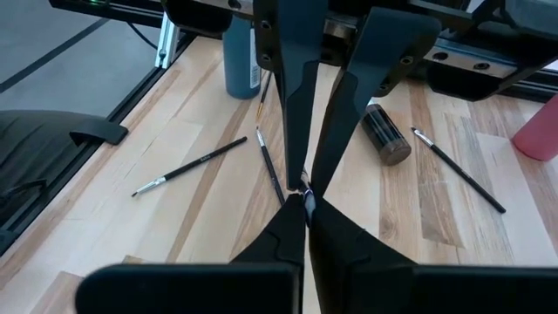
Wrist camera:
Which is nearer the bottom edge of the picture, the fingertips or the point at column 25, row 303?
the point at column 25, row 303

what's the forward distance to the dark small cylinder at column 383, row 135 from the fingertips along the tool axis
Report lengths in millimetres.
222 millimetres

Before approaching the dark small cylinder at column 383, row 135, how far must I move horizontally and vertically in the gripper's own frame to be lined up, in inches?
right by 4.3 inches, down by 1.4 inches

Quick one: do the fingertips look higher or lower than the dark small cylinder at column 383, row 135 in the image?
lower

